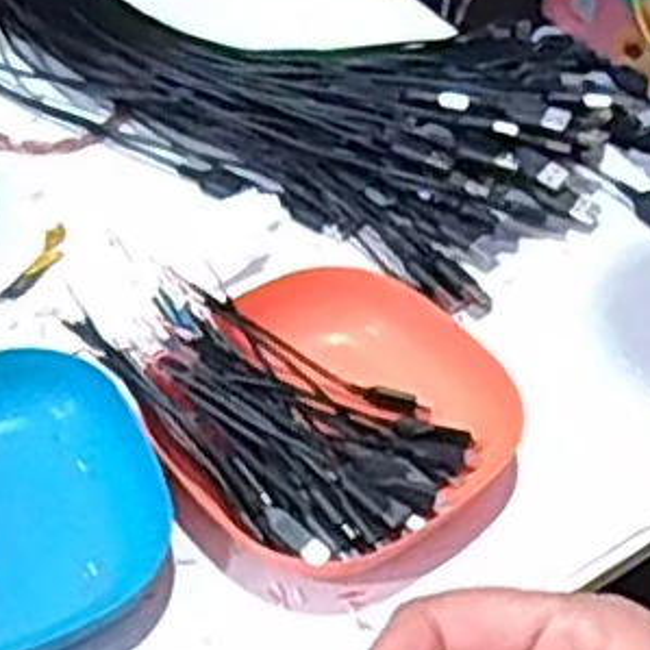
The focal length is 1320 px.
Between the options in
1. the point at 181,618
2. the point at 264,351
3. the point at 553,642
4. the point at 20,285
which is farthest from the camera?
the point at 20,285

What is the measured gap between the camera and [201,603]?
0.504m

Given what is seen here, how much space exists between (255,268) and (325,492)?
148 mm

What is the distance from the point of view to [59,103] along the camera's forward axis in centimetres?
70.8

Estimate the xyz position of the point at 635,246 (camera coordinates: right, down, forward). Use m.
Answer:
(0.151, -0.038, 0.643)

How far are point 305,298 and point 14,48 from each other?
0.865 ft

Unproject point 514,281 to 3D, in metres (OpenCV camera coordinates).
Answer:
(0.089, -0.021, 0.626)

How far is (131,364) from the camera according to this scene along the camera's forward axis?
0.541m

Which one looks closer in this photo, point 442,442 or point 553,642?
point 553,642

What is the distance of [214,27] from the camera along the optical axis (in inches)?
31.13

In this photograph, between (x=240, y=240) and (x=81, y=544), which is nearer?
(x=81, y=544)

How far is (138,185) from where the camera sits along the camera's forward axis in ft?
2.184

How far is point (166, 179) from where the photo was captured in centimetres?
66.8

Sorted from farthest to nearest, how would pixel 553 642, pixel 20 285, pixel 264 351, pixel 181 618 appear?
pixel 20 285 > pixel 264 351 > pixel 181 618 > pixel 553 642

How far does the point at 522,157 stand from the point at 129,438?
248mm

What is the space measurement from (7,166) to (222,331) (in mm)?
188

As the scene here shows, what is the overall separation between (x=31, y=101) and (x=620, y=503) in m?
0.373

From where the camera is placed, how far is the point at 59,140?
0.689 m

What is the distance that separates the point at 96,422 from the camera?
0.540 metres

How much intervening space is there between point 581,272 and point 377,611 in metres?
0.208

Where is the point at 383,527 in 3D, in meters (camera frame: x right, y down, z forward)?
(0.022, 0.077, 0.508)

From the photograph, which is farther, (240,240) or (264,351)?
(240,240)

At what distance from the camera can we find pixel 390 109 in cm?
67.4
